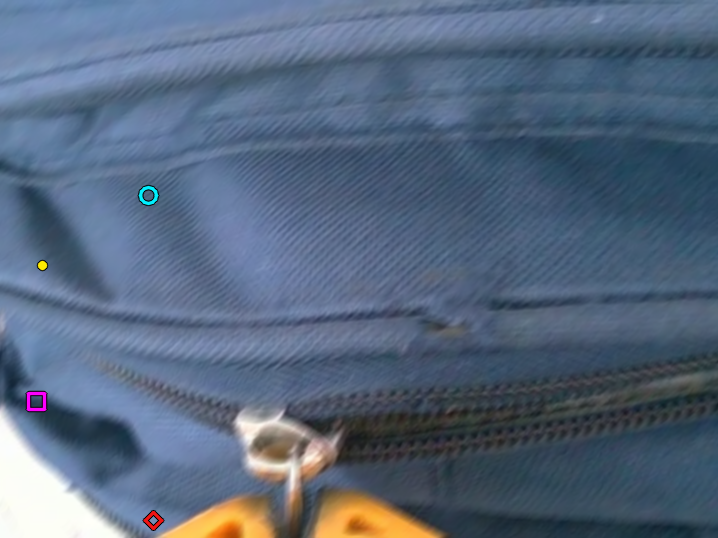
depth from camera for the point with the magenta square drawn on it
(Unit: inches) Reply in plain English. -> I'd say 4.9 inches.
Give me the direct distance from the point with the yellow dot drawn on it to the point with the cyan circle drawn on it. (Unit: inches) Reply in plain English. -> Close to 0.9 inches.
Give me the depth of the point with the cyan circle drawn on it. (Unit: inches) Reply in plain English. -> Approximately 4.0 inches.
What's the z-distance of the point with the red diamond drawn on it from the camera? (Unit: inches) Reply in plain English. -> Approximately 4.4 inches.
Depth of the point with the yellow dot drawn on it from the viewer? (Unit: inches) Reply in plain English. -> 4.2 inches, roughly.
